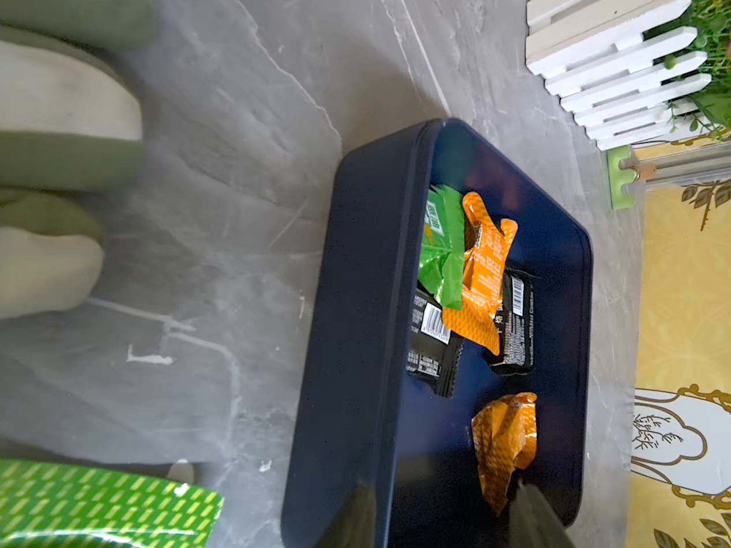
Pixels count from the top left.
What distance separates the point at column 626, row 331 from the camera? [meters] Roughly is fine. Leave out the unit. 0.50
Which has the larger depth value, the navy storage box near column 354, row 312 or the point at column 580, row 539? point at column 580, row 539
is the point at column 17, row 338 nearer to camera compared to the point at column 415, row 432 Yes
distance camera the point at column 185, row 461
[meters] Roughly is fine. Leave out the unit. 0.15
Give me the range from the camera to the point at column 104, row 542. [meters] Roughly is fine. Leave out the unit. 0.13
